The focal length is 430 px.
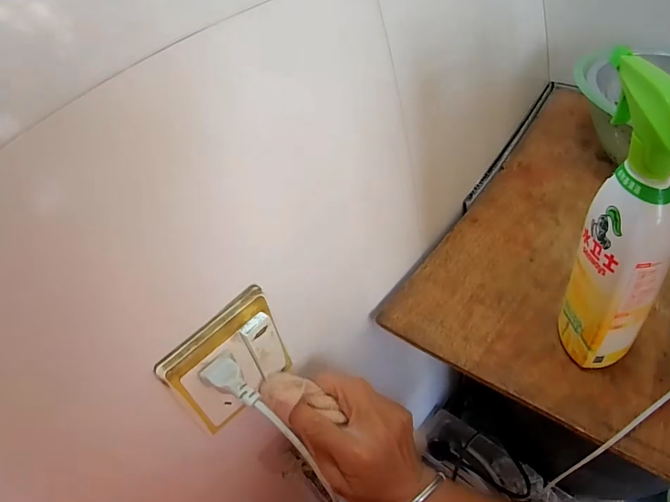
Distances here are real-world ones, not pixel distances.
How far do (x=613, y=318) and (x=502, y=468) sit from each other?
1.456 feet

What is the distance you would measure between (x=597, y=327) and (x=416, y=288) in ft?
0.59

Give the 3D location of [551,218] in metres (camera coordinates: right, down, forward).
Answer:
(0.251, -0.035, 0.455)

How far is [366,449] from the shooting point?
0.953ft

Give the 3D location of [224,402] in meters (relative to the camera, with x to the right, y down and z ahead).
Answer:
(-0.071, 0.102, 0.270)

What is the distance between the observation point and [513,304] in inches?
14.93

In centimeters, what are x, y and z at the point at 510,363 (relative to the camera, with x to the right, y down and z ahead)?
(14.9, 9.3, 33.2)

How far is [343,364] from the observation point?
15.43 inches

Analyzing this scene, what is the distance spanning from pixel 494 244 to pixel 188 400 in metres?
0.34

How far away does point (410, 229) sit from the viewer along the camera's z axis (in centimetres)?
41.8

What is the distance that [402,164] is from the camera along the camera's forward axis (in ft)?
1.23

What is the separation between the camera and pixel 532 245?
0.43 m

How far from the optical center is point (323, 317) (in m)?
0.36

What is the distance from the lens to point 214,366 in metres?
0.25

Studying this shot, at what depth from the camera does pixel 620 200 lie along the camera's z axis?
0.758 ft

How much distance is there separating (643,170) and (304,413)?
0.28 meters
